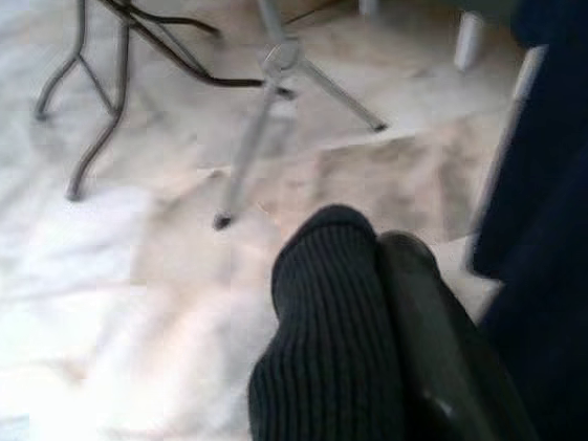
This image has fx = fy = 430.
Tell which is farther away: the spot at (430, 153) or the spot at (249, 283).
The spot at (430, 153).

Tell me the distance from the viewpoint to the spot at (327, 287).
6.7 centimeters.

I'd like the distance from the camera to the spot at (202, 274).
82.7 centimeters.

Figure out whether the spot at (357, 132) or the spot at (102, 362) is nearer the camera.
The spot at (102, 362).

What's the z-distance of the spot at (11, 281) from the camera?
89.2 centimeters.

